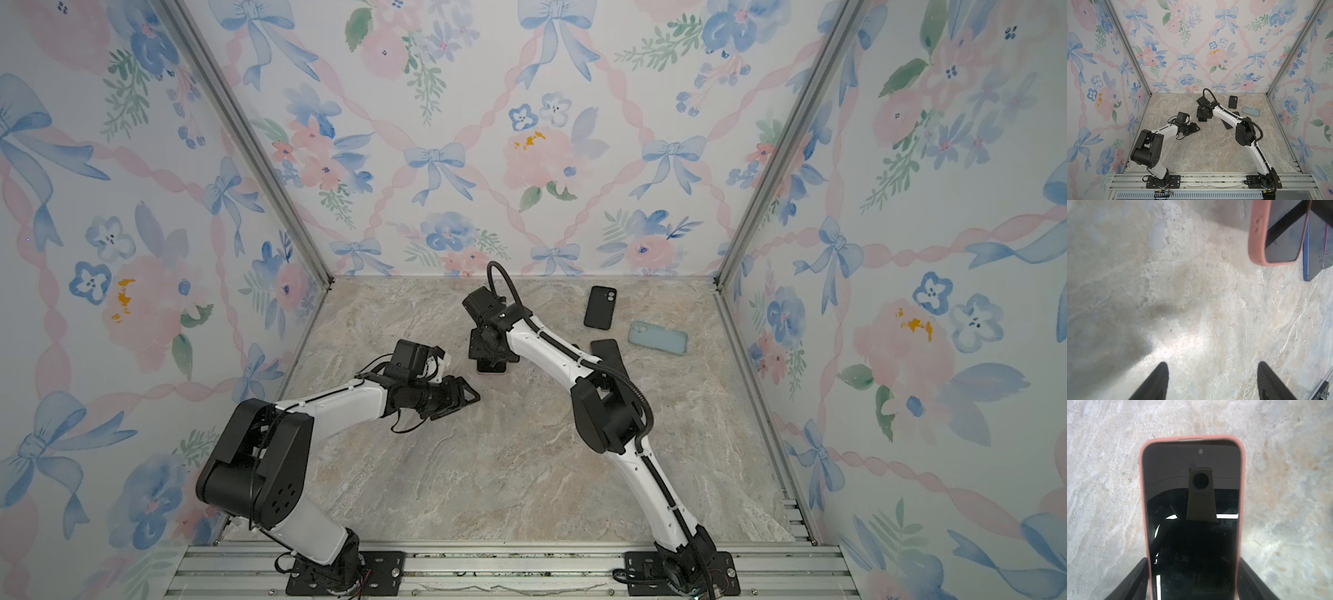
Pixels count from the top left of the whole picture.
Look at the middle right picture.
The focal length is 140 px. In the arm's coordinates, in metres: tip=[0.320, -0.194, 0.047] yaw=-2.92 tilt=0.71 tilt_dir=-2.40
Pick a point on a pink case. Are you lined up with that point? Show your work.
Pink case: pixel (1256, 220)
Going straight down, the gripper lands at: (1185, 345)
Offset right in the image ≈ 0.021 m
Offset up in the image ≈ 0.087 m
Image right, in the arm's axes = (cos(yaw), sin(yaw)) = (cos(-2.92), sin(-2.92)) = (-0.976, -0.220)
Image up, in the arm's axes = (-sin(yaw), cos(yaw)) = (0.220, -0.976)
Move = offset right × image right + offset up × image up = 0.021 × (-0.976, -0.220) + 0.087 × (0.220, -0.976) = (-0.001, -0.090) m
Target = tip + move = (0.320, -0.194) + (-0.001, -0.090) = (0.319, -0.284) m
Length of the move = √((-0.001)² + (-0.090)²) = 0.090 m
Lined up (within 0.02 m)? 0.090 ≥ 0.02, so no
